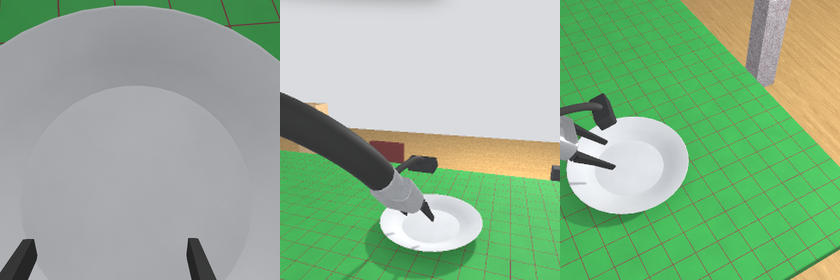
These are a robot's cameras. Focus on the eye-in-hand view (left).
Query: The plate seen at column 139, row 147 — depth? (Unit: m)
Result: 0.160 meters
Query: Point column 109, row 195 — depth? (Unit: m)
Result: 0.149 meters
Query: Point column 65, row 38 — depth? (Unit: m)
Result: 0.166 meters
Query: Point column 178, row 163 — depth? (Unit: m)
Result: 0.158 meters
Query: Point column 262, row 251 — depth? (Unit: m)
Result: 0.141 meters
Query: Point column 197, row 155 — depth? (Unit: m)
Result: 0.161 meters
